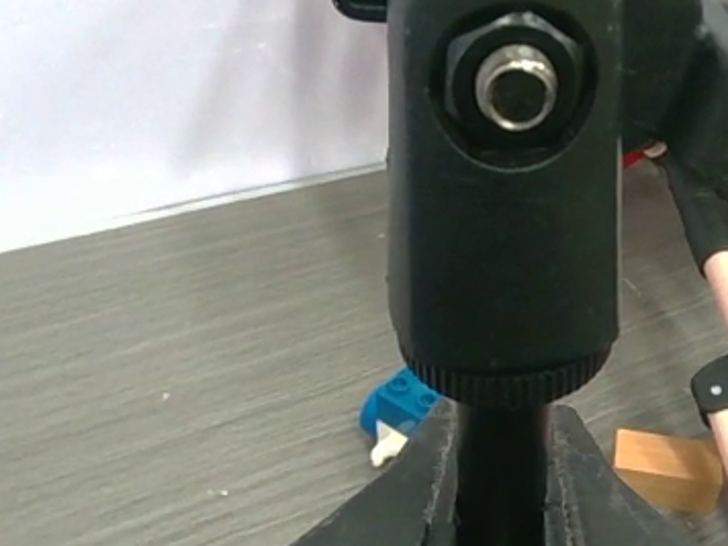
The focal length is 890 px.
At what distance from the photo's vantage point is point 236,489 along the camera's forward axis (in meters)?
0.417

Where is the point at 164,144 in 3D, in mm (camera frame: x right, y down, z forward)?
(-124, -82, 601)

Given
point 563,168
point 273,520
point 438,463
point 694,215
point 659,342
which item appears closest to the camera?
point 563,168

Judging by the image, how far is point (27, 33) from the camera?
1.758 ft

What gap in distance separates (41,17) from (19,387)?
20.8cm

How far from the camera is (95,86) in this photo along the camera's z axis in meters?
0.566

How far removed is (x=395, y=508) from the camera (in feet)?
0.313

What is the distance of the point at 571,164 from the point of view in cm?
7.4

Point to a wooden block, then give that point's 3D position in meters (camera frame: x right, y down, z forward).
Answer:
(667, 469), at (0.138, 0.089, 0.383)

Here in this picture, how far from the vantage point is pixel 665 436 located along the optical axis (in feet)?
1.298

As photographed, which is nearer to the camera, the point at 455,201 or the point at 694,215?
the point at 455,201

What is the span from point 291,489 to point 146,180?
0.893 ft

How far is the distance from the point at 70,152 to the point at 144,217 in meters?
0.057

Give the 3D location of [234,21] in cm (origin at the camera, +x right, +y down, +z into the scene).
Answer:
(-7.7, -15.5, 57.4)

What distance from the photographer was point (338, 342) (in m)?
0.493

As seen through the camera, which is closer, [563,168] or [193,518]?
[563,168]

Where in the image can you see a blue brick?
[403,407]

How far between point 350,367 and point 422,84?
16.10 inches

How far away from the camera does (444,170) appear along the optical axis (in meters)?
0.075
